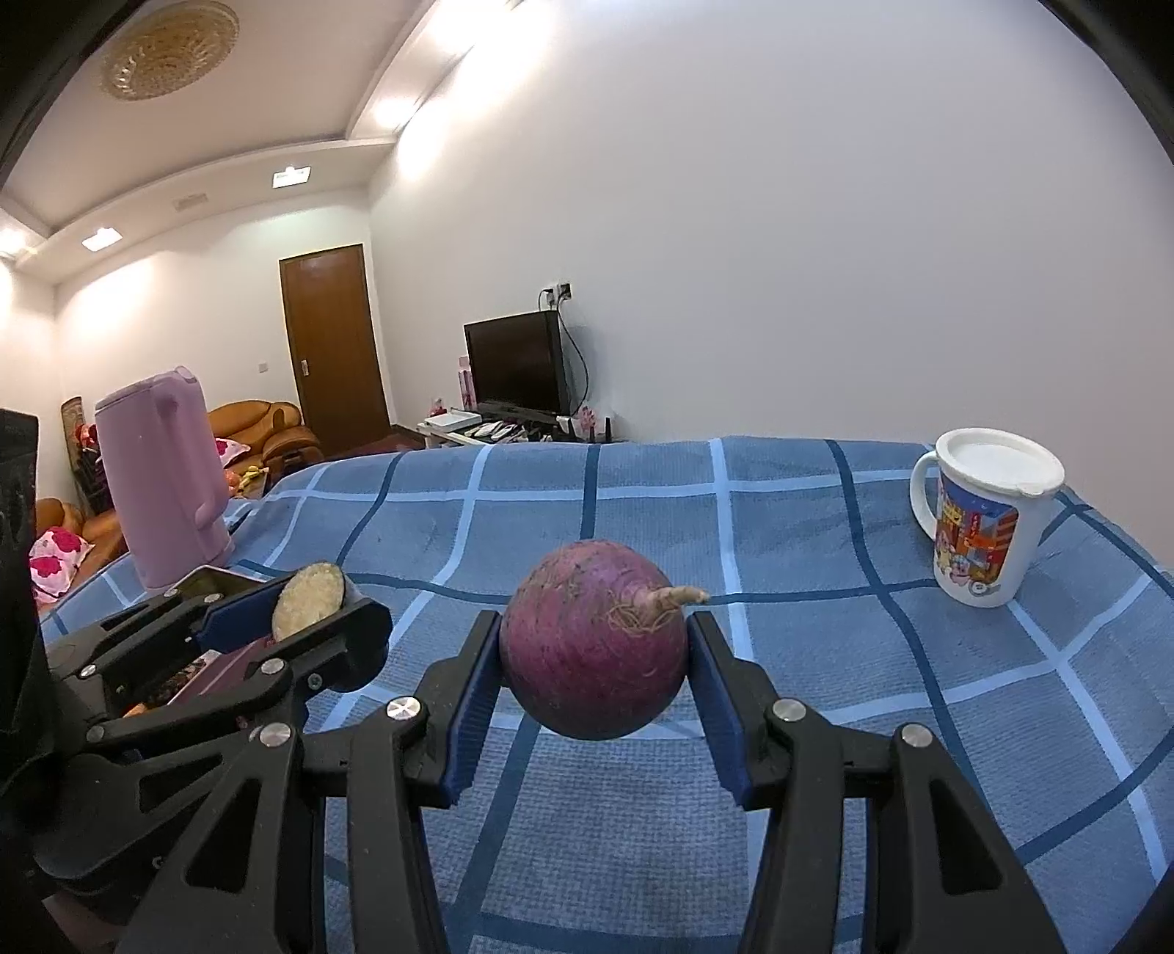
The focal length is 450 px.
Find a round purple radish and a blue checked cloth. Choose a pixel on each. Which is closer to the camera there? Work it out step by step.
Round purple radish: pixel (593, 630), depth: about 9.2 cm
Blue checked cloth: pixel (572, 846), depth: about 13.6 cm
Comparison: 9.2 < 13.6
Closer to the camera: round purple radish
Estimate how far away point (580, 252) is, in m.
1.582
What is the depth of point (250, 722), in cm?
7.5
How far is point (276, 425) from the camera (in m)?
3.002
